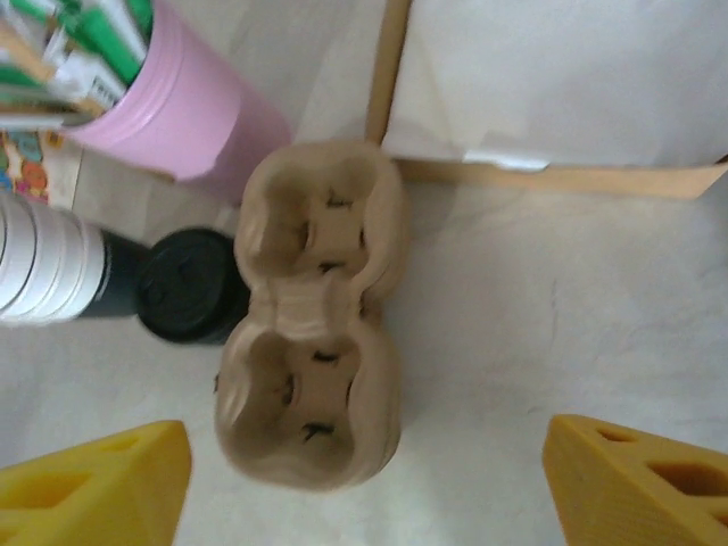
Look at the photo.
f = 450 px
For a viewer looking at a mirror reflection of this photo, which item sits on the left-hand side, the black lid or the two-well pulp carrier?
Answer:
The two-well pulp carrier.
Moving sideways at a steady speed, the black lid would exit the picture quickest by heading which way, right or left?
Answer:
Left.
